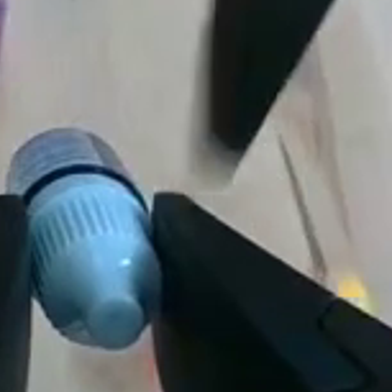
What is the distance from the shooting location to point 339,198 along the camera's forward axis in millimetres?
292

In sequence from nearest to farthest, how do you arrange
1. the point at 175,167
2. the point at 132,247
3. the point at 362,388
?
the point at 362,388
the point at 132,247
the point at 175,167

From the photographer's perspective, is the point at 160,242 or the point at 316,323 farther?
the point at 160,242

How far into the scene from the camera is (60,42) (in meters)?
0.282

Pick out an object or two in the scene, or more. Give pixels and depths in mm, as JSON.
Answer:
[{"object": "small grey-capped bottle", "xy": [81, 239], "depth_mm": 96}]

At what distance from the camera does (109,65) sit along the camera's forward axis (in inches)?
11.18

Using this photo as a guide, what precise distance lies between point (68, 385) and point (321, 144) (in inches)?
4.62

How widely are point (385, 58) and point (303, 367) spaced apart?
0.854 feet

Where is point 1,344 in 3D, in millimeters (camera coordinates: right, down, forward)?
(-16, 12, 70)

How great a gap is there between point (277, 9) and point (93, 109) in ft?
0.536

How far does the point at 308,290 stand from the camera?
0.271ft

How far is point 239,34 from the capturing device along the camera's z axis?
0.128 meters

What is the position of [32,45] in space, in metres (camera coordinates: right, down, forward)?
(-0.056, -0.051, 0.279)

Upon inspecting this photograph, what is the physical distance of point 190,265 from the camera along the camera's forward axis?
8.8 centimetres

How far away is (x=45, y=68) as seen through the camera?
27.8cm

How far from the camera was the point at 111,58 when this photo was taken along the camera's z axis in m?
0.285

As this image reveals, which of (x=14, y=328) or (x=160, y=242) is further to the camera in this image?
(x=160, y=242)

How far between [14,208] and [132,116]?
0.605ft
